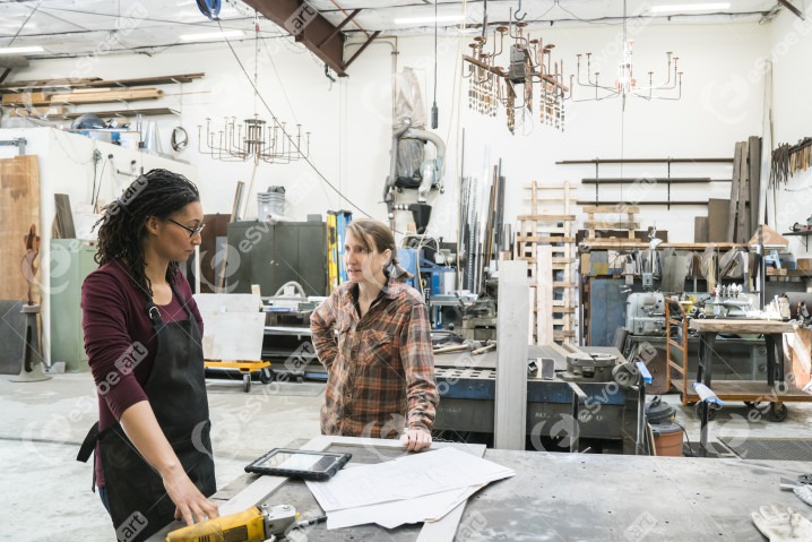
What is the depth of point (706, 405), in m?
2.031
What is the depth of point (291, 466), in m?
1.294
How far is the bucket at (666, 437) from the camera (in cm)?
271.1
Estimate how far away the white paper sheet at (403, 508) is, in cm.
107.7
